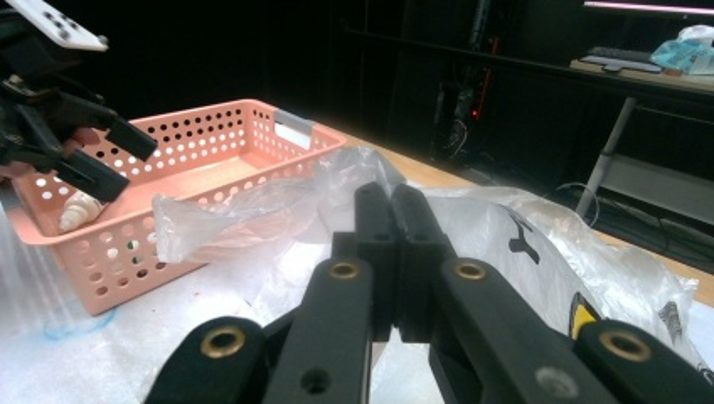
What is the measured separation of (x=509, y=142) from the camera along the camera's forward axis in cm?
188.5

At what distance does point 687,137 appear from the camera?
1289 millimetres

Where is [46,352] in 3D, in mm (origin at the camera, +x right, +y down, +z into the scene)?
(-219, 106, 258)

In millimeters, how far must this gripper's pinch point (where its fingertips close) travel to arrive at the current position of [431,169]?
487

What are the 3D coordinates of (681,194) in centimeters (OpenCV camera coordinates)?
(117.8, -3.2, 131.2)

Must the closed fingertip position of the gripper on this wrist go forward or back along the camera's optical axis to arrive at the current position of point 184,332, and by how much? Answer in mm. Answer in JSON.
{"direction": "forward", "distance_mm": 165}

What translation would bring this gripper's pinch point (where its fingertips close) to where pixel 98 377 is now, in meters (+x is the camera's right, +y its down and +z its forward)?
(-0.182, 0.109, 0.131)

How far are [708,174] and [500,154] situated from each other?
829 mm

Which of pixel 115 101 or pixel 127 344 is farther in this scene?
pixel 115 101

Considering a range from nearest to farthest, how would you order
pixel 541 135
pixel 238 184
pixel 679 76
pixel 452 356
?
pixel 452 356 → pixel 238 184 → pixel 679 76 → pixel 541 135

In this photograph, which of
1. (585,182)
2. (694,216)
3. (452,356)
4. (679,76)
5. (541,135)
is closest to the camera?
(452,356)

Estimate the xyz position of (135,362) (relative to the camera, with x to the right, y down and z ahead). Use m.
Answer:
(-0.154, 0.112, 0.254)

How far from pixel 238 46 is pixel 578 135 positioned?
4.552 ft

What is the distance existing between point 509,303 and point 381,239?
1.18 inches

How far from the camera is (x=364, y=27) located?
55.55 inches

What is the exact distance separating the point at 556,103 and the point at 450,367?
1839 mm

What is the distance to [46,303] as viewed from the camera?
294 mm

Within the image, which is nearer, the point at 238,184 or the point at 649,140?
the point at 238,184

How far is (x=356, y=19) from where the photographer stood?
1417 mm

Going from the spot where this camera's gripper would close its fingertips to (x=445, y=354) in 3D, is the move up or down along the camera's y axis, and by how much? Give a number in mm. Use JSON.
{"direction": "down", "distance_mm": 23}

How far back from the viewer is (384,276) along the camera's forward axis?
0.268 ft

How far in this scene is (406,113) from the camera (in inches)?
60.70

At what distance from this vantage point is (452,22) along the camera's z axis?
1561 mm

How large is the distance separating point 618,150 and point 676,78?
55.0cm

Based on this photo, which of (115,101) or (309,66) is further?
(309,66)

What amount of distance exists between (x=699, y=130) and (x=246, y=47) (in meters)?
1.636

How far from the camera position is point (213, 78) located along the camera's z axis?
1.280 metres
